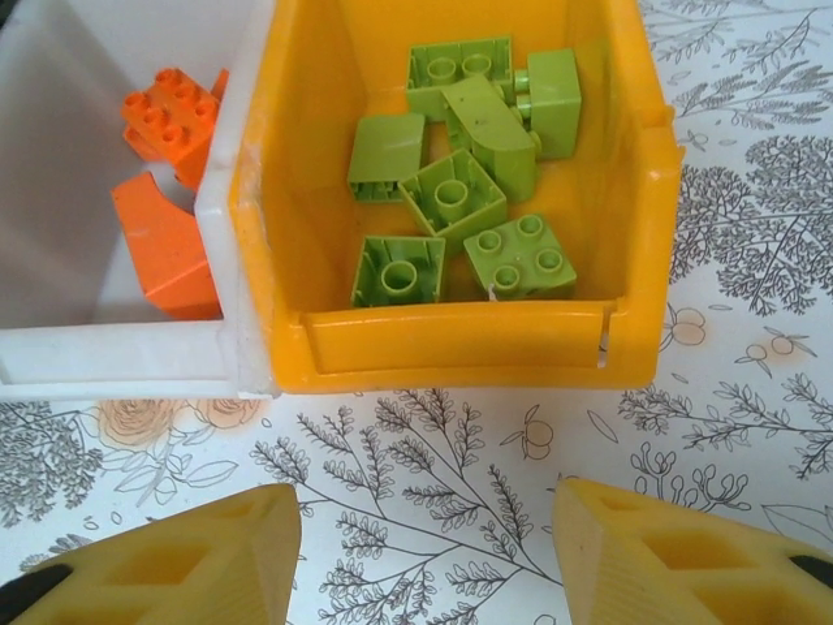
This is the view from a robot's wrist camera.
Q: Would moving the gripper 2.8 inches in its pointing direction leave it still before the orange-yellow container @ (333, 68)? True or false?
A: true
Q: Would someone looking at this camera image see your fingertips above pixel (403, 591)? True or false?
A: true
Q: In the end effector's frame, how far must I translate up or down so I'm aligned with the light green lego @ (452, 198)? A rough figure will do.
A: up by 1 inch
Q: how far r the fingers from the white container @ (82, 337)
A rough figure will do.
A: 6 inches
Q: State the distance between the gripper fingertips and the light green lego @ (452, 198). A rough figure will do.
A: 5 inches
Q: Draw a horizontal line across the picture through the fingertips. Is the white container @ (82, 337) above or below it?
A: above
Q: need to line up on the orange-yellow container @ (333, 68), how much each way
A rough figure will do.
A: left by 1 inch / up by 3 inches
